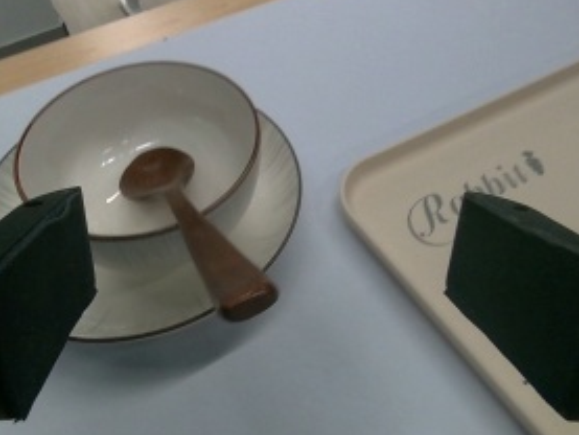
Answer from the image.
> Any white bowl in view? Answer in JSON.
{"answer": true}
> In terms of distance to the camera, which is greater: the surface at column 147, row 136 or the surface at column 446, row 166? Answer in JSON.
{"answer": "surface at column 446, row 166"}
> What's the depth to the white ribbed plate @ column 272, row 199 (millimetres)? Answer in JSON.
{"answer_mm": 253}
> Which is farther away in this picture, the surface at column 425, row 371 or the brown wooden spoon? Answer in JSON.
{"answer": "surface at column 425, row 371"}
